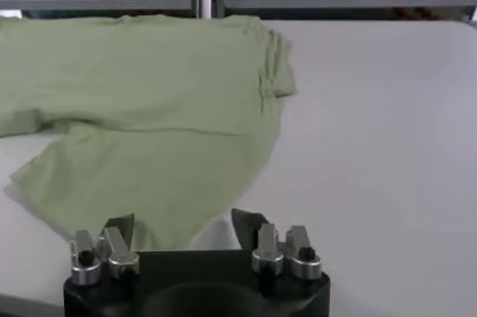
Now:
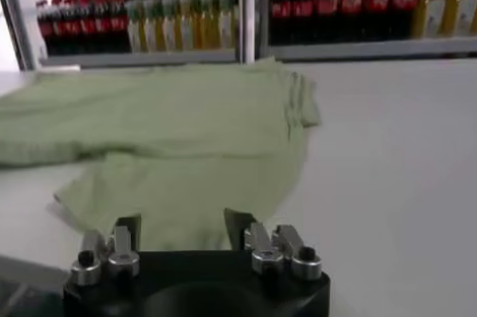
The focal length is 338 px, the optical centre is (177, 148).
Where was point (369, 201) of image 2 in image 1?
[330, 186]
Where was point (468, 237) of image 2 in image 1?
[419, 225]
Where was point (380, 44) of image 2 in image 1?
out of view
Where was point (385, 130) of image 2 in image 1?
[344, 102]
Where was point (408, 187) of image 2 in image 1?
[366, 170]
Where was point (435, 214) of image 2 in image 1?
[391, 200]
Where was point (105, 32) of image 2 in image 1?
out of view
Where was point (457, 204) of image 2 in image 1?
[410, 188]
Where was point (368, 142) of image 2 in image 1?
[328, 117]
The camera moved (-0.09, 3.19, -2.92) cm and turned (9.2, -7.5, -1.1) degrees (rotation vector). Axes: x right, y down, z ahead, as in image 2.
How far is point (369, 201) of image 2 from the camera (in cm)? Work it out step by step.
Match in image 1: (330, 186)
Lens distortion: small
With the camera's turn undone = (330, 186) rotated by (-9.2, 7.5, 1.1) degrees = (392, 251)
Disparity in y = 251 − 201 = 50 px
Pixels from centre = 251 − 148 = 103 px
Depth = (focal length × move down − pixels from centre × move ahead) / disparity = (338 × 3.19 − 103 × (-2.92)) / 50 = (1078.22 − (-300.76)) / 50 = 1378.98 / 50 = 27.6 cm
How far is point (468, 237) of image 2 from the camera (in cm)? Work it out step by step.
Match in image 1: (419, 225)
Lens distortion: small
With the camera's turn undone = (419, 225) rotated by (-9.2, 7.5, 1.1) degrees = (508, 304)
Disparity in y = 304 − 237 = 67 px
Pixels from centre = 304 − 148 = 156 px
Depth = (focal length × move down − pixels from centre × move ahead) / disparity = (338 × 3.19 − 156 × (-2.92)) / 67 = (1078.22 − (-455.52)) / 67 = 1533.74 / 67 = 22.9 cm
